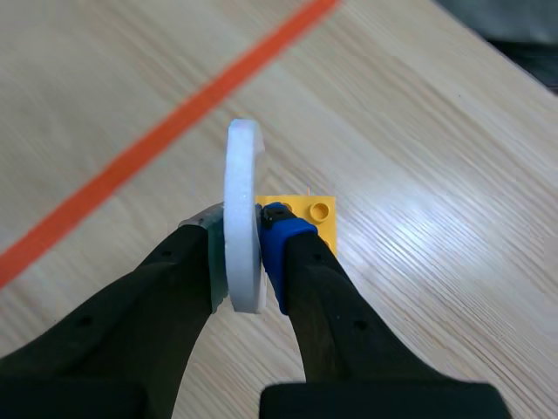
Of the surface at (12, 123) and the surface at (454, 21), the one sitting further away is the surface at (454, 21).
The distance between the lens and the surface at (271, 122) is 277 millimeters.
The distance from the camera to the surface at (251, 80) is 286 millimeters.
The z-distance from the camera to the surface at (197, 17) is 300 millimeters.
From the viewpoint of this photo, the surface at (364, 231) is 257 millimeters away.
